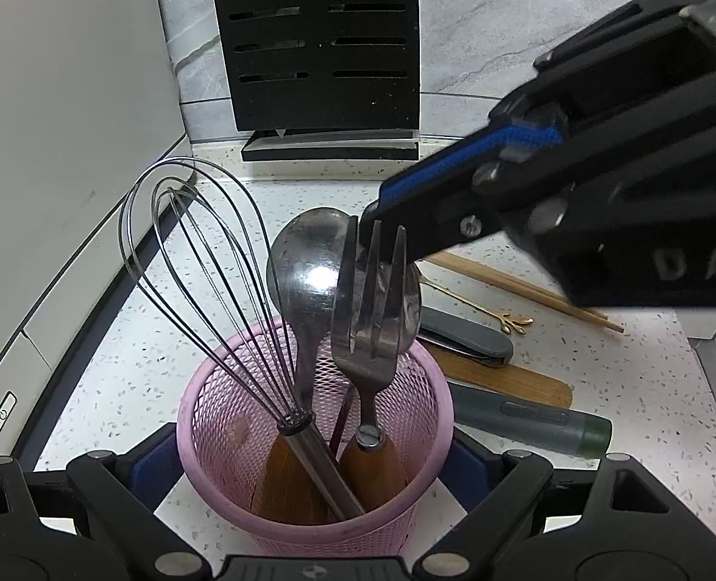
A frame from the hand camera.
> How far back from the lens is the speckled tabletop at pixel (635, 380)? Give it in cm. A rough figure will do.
26 cm
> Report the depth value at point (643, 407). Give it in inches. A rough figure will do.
10 in
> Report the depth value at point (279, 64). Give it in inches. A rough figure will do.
13 in
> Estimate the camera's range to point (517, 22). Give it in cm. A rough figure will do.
34 cm
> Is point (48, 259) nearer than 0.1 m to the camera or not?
no
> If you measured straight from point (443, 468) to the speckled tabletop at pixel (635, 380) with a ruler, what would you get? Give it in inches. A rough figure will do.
8 in
